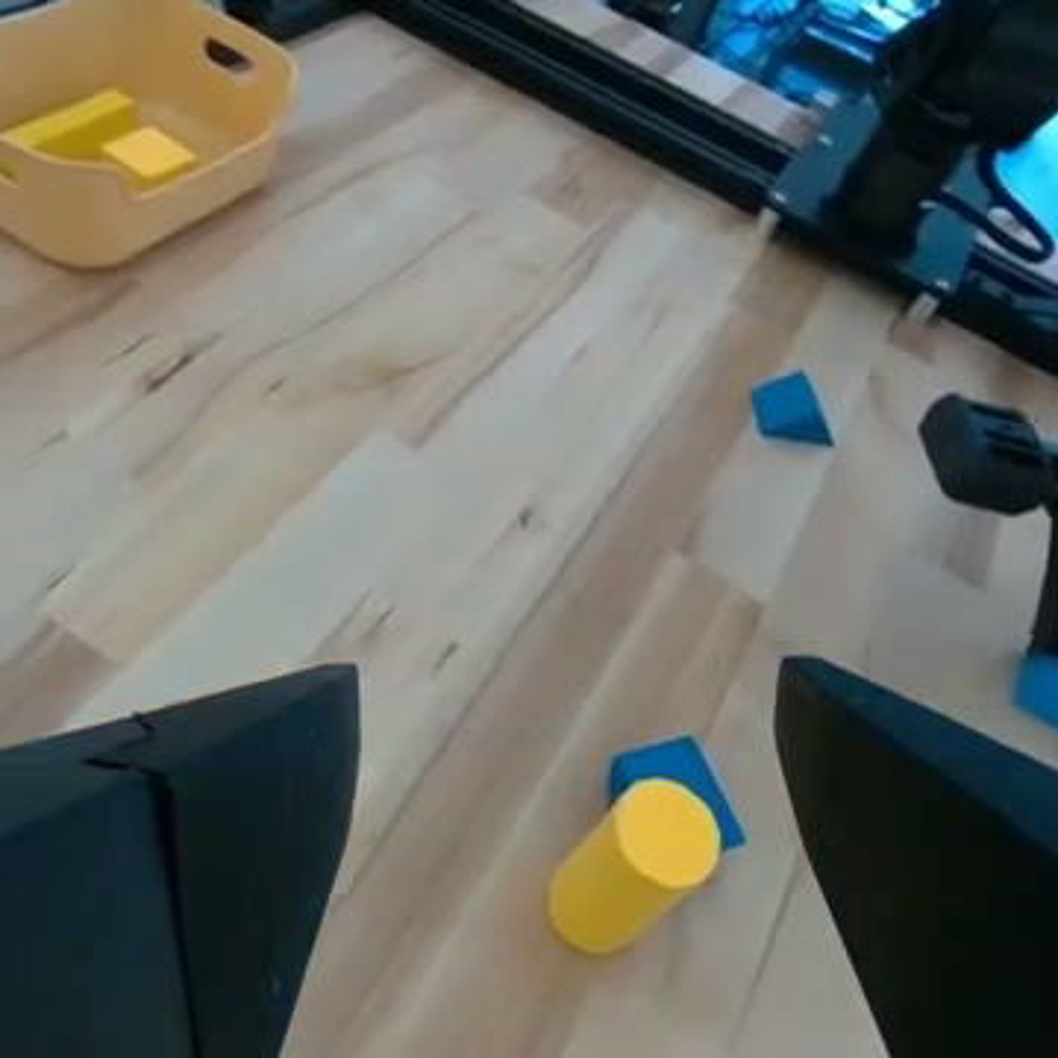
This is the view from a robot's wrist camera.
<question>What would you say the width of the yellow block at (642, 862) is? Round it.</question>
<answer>3cm.</answer>
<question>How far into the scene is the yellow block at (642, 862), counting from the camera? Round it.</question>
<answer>25cm.</answer>
